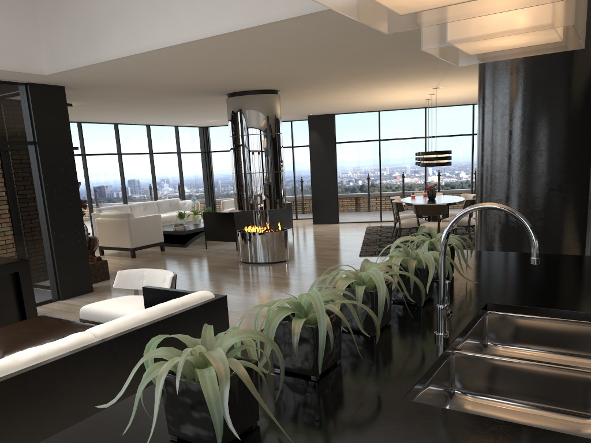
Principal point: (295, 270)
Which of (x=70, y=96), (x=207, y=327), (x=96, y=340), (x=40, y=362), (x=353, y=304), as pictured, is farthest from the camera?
(x=70, y=96)

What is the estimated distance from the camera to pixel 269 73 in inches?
254

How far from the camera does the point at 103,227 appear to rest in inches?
391

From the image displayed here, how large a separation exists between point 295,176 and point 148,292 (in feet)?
35.8

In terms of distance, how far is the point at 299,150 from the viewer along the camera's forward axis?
1420 centimetres

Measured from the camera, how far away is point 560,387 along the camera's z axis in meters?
1.42

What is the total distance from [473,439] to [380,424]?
0.19 meters

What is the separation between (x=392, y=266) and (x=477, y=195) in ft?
7.56

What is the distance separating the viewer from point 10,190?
6.16 m

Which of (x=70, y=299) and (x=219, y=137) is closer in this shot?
(x=70, y=299)

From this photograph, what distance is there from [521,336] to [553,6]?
1.18m

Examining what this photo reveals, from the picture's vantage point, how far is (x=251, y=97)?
784 centimetres

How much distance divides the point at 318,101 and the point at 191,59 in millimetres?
4876

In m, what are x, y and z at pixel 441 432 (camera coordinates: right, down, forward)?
(0.30, 0.33, 1.05)

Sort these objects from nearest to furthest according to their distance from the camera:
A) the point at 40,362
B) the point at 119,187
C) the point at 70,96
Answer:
the point at 40,362
the point at 70,96
the point at 119,187

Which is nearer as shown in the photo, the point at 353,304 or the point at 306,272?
the point at 353,304

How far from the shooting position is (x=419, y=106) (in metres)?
11.9

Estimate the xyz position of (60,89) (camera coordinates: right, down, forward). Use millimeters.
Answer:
(-2997, -2308, 6508)

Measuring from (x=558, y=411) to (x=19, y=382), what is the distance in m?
2.20

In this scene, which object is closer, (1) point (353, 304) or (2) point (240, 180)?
(1) point (353, 304)

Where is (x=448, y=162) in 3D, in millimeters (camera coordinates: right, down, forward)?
(2633, -1862, 8786)

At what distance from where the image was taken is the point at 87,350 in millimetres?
2628

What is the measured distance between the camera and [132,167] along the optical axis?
12539 millimetres
